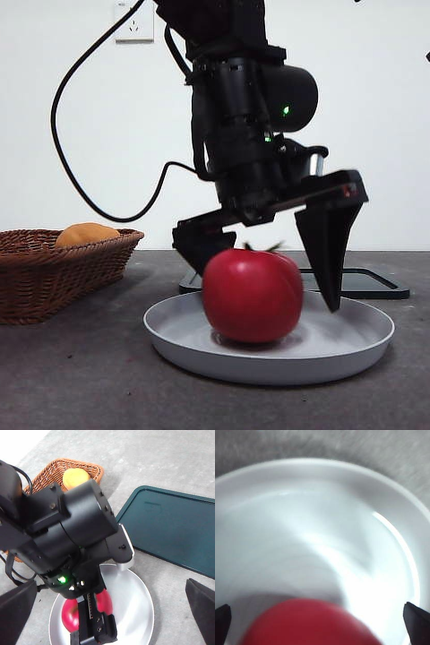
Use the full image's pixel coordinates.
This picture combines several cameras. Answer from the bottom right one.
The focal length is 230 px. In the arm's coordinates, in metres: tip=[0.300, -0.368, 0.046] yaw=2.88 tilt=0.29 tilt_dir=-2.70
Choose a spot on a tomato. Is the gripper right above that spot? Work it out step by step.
Tomato: at (312, 641)
Where the gripper would land: (319, 610)
Gap right in the picture: about -0.009 m
Gap up in the picture: about -0.005 m
Picture right, in the arm's axes = (cos(yaw), sin(yaw)) = (cos(2.88), sin(2.88)) = (-0.966, 0.259)
Picture up, in the arm's axes = (-sin(yaw), cos(yaw)) = (-0.259, -0.966)
Move = gap right * picture right + gap up * picture up = -0.009 * (-0.966, 0.259) + (-0.005) * (-0.259, -0.966) = (0.010, 0.002) m
Target = tip + move = (0.300, -0.368) + (0.010, 0.002) = (0.310, -0.366) m
Distance to move = sqrt(0.010^2 + 0.002^2) = 0.010 m
Lined up (within 0.02 m)? 0.010 < 0.02, so yes
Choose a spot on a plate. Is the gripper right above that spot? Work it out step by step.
Plate: at (304, 533)
Where the gripper would land: (319, 610)
Gap right in the picture: about -0.005 m
Gap up in the picture: about 0.039 m
Picture right, in the arm's axes = (cos(yaw), sin(yaw)) = (cos(2.88), sin(2.88)) = (-0.966, 0.259)
Picture up, in the arm's axes = (-sin(yaw), cos(yaw)) = (-0.259, -0.966)
Move = gap right * picture right + gap up * picture up = -0.005 * (-0.966, 0.259) + 0.039 * (-0.259, -0.966) = (-0.005, -0.039) m
Target = tip + move = (0.300, -0.368) + (-0.005, -0.039) = (0.295, -0.407) m
Distance to move = sqrt((-0.005)^2 + (-0.039)^2) = 0.039 m
Lined up (within 0.02 m)? 0.039 >= 0.02, so no
